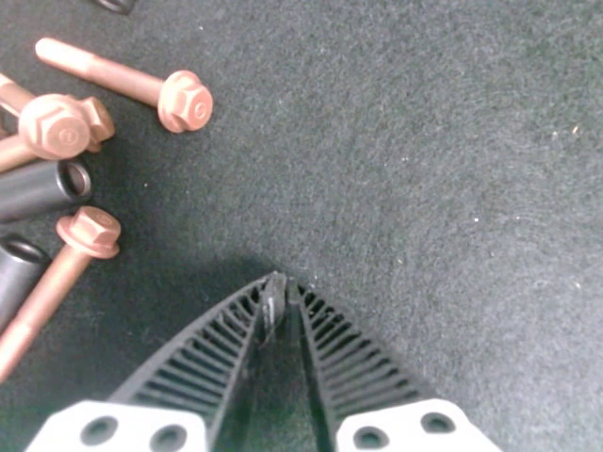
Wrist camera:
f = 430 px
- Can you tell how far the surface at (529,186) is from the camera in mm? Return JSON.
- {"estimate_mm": 132}
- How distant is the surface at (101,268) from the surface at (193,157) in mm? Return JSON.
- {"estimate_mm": 54}
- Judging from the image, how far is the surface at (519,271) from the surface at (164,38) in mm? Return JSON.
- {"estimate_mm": 149}
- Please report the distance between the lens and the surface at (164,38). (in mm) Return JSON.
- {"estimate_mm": 163}
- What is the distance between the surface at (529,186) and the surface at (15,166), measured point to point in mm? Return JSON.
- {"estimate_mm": 173}
